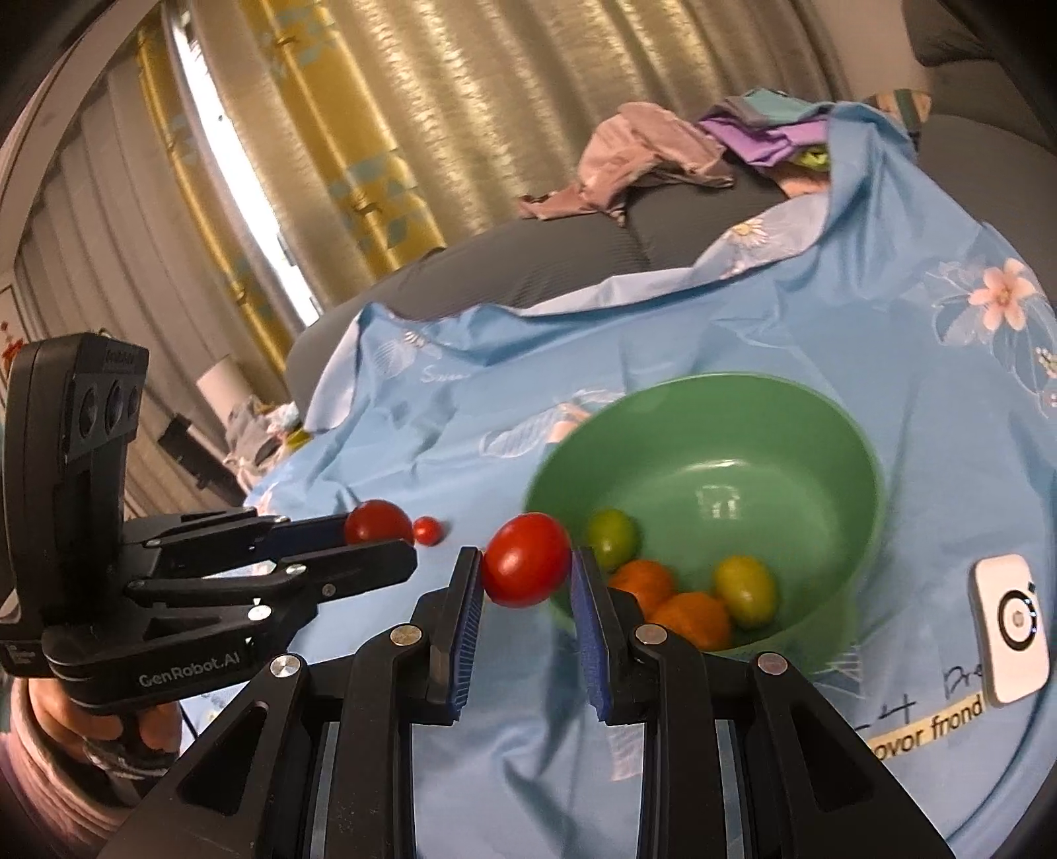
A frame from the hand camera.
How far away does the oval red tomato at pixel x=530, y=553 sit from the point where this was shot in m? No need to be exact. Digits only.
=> 0.11
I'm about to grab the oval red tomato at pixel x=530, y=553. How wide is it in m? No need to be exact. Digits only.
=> 0.03
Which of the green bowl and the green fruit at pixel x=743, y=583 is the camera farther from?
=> green bowl
